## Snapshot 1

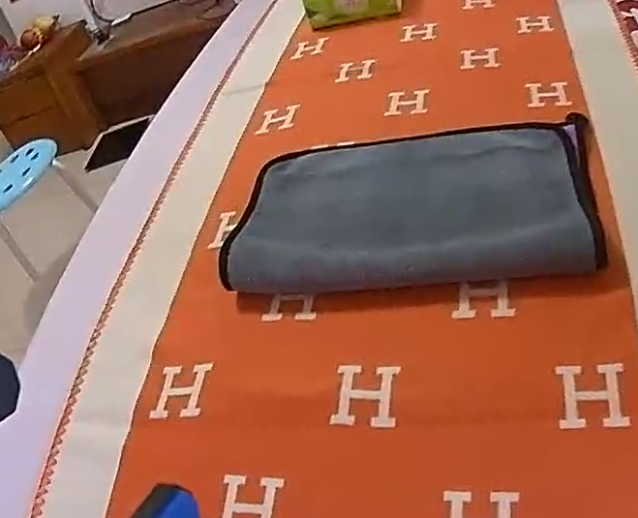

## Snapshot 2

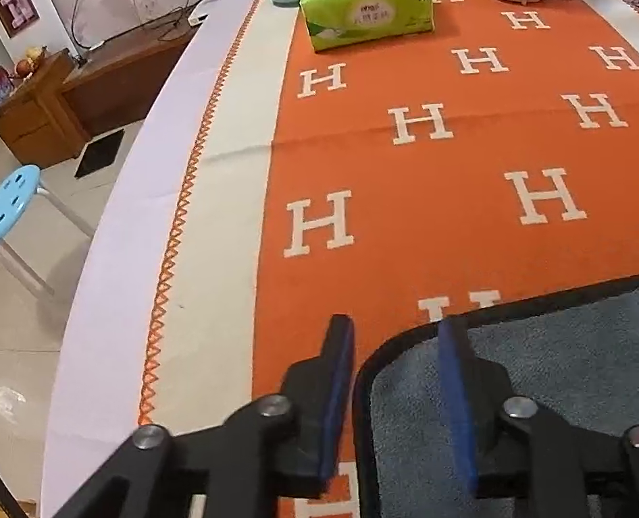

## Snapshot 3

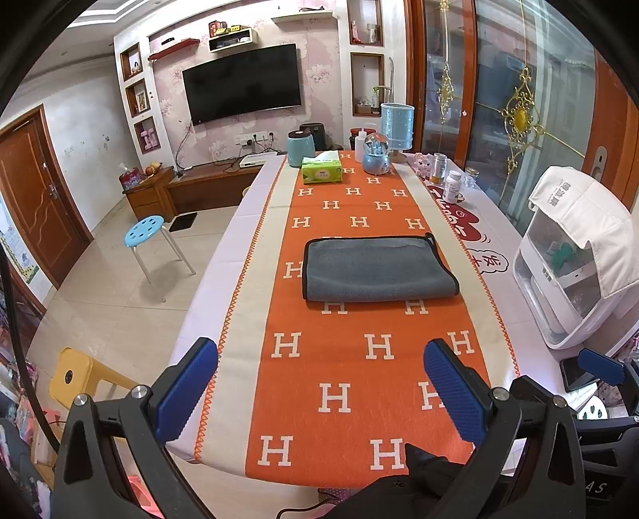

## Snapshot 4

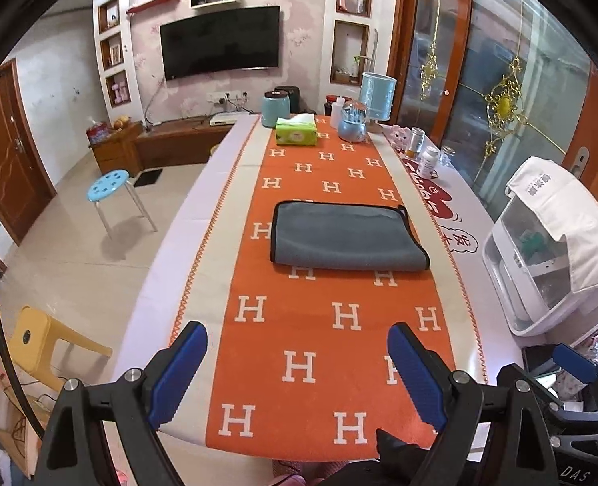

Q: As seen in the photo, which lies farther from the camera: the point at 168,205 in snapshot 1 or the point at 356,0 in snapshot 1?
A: The point at 356,0 in snapshot 1
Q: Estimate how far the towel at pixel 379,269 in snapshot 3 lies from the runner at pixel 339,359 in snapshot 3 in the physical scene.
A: Around 20.4 cm
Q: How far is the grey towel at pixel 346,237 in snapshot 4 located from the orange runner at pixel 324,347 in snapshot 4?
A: Around 21.7 cm
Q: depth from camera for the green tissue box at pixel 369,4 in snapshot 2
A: Around 35.4 cm
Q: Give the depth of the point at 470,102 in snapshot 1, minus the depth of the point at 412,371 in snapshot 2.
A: 39.5 cm
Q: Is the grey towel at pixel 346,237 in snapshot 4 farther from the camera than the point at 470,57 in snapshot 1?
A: No
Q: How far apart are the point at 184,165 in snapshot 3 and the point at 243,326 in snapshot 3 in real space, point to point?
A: Around 262.6 cm
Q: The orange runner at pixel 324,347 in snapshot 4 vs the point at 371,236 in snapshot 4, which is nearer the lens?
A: The orange runner at pixel 324,347 in snapshot 4
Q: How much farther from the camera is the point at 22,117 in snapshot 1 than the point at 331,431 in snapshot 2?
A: 242.6 cm
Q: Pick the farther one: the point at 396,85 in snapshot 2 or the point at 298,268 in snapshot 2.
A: The point at 396,85 in snapshot 2
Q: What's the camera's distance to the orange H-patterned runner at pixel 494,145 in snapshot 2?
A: Around 27.2 cm
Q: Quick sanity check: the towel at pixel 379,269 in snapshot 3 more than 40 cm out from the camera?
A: Yes
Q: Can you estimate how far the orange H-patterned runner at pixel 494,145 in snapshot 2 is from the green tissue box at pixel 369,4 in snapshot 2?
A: Around 20.6 cm
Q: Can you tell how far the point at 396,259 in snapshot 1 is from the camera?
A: Around 43.4 cm
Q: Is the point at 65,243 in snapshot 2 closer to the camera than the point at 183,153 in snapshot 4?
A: Yes
